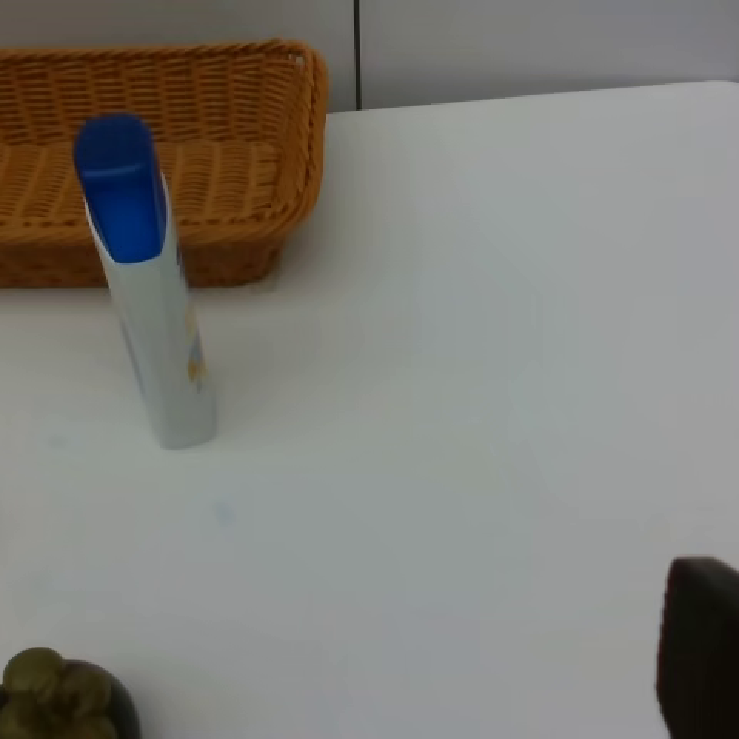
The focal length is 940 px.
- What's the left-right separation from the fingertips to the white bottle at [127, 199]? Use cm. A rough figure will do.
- left 6 cm
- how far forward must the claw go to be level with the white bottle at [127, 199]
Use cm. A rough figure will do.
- approximately 26 cm
